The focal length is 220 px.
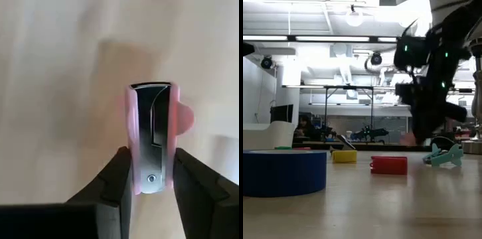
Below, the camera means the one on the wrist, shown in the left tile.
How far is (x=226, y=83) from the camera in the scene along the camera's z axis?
14.9 centimetres

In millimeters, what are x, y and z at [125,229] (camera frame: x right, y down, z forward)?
(2, 40, 77)

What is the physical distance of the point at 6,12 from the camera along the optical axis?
116mm

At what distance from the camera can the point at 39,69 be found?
122 mm

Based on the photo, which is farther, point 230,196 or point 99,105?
point 99,105

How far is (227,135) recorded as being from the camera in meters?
0.153

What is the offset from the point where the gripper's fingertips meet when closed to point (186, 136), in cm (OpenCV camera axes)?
(2.8, -0.7, 3.7)

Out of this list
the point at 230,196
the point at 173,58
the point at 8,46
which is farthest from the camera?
the point at 173,58

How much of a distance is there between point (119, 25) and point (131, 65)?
0.080 feet

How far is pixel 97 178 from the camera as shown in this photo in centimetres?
7.4

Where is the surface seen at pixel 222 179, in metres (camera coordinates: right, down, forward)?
(0.035, 0.020, 0.069)

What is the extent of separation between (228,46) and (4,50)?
142 millimetres

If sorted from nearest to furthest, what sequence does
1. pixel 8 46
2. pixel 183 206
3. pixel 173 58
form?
pixel 183 206
pixel 8 46
pixel 173 58

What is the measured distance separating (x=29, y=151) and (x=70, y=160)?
0.024 m

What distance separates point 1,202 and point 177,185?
3.89 inches

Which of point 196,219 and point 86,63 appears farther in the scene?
point 86,63

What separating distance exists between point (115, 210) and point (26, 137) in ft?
0.283

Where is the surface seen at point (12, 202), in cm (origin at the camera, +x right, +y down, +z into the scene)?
(-6.1, 4.8, 12.6)

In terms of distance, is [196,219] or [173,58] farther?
[173,58]

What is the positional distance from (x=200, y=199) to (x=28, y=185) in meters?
0.099

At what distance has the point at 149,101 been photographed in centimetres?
9.0

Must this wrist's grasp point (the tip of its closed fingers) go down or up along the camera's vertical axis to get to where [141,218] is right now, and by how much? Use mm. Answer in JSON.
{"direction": "down", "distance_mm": 49}

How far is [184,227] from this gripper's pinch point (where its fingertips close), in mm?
35

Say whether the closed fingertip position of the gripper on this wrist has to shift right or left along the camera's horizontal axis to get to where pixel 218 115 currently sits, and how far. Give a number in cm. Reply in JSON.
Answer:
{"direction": "right", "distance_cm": 5.4}

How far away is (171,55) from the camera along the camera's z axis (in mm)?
138

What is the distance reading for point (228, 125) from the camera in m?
0.152

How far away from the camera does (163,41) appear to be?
0.446 ft
